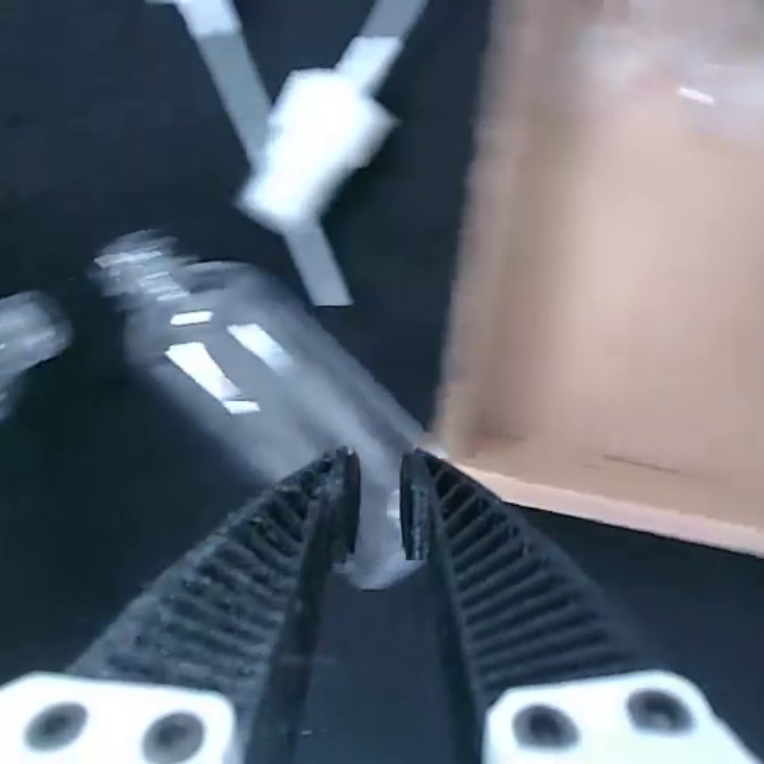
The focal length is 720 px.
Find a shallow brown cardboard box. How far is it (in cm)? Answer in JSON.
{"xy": [691, 354], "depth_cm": 21.7}
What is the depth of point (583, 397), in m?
0.218
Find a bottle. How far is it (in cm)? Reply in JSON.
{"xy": [225, 343], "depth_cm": 21.7}
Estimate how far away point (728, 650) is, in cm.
22.7
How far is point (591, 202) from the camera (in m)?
0.214
